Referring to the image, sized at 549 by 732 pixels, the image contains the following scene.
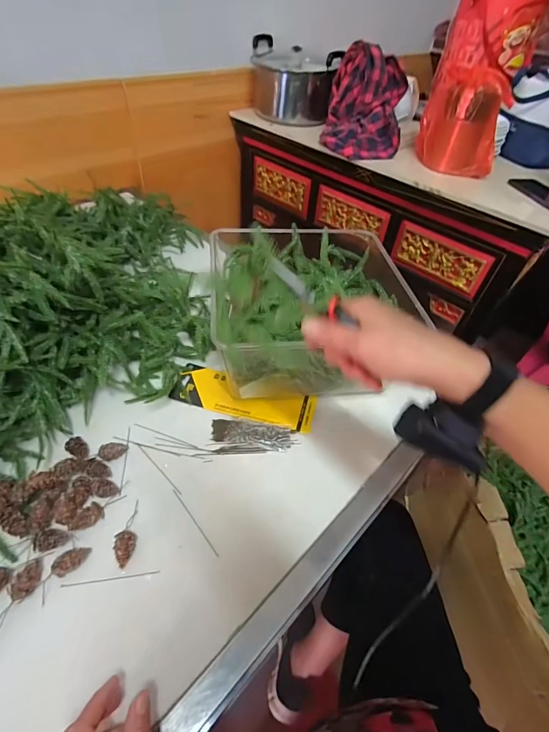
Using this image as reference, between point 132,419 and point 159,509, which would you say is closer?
point 159,509

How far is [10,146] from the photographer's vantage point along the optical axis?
0.864m

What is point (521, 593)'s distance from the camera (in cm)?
66.7

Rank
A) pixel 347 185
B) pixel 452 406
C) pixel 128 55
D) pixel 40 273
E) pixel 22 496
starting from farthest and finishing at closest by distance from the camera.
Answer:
pixel 128 55
pixel 347 185
pixel 40 273
pixel 22 496
pixel 452 406

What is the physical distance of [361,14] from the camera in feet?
5.000

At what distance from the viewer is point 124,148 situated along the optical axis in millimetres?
1005

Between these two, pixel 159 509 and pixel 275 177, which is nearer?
pixel 159 509

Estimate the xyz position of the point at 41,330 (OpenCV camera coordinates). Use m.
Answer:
(-0.329, -0.050, 0.507)

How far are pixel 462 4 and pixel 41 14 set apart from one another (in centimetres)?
123.4

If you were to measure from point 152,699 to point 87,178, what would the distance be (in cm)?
111.9

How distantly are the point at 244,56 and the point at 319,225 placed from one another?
0.636 m

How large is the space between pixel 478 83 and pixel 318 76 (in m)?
0.450

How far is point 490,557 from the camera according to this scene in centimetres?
71.6

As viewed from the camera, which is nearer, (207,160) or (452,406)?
(452,406)

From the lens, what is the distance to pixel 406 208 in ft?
3.143

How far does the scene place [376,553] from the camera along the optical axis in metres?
0.621

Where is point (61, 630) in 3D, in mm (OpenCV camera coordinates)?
(-214, 267, 362)

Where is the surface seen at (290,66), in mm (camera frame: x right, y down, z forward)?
(45, -854, 1025)

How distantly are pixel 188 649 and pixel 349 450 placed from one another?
11.63 inches

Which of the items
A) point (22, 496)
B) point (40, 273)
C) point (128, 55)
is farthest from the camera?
point (128, 55)

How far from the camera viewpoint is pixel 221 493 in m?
0.460

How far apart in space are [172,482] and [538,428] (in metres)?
0.400

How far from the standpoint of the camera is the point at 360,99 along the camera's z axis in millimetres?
985
